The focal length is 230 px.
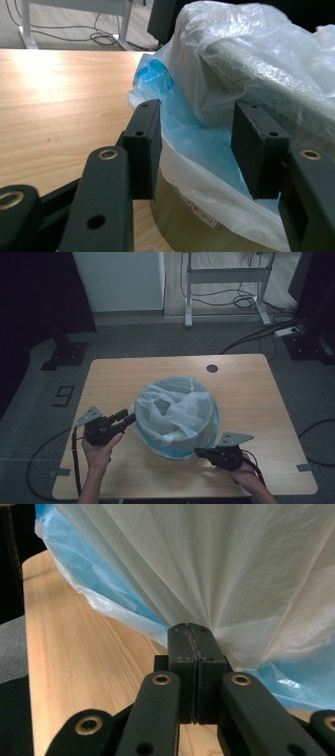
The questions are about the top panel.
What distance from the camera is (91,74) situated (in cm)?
43.2

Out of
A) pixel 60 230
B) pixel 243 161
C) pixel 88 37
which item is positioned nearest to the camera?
pixel 60 230

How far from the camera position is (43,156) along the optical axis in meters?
0.27

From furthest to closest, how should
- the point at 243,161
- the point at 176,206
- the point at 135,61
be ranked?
the point at 135,61 → the point at 176,206 → the point at 243,161

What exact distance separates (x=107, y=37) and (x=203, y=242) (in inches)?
87.19

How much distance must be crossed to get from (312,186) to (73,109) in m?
0.34

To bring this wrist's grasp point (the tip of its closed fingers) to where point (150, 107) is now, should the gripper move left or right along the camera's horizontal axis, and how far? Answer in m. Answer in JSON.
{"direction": "left", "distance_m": 0.020}

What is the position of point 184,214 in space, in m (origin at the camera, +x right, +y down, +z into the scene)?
(0.015, 0.075, 0.191)

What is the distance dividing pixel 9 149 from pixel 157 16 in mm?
2028

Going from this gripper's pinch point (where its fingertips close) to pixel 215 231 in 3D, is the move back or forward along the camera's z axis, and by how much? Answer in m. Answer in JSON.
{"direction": "forward", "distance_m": 0.068}

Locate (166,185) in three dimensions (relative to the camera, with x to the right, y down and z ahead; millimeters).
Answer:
(0, 53, 204)

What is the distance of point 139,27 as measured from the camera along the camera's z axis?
2620 mm

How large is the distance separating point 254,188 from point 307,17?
4.410 ft

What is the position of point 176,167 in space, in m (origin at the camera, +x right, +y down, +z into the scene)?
(0.006, 0.026, 0.141)

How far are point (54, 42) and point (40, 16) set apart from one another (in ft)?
1.60

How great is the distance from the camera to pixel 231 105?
11.8 cm

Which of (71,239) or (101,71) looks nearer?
(71,239)

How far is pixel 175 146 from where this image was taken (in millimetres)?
136

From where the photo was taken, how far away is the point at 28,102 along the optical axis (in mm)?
327

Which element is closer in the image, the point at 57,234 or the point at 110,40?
the point at 57,234

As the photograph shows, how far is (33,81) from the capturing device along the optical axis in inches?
14.41

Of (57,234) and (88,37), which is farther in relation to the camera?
(88,37)

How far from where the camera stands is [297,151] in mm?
73

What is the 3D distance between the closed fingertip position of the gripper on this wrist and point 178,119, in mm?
35

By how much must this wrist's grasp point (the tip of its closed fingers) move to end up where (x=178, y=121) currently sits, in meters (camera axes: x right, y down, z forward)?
(-0.006, 0.002, 0.034)

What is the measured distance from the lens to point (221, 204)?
0.13m

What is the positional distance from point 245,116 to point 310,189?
0.04 meters
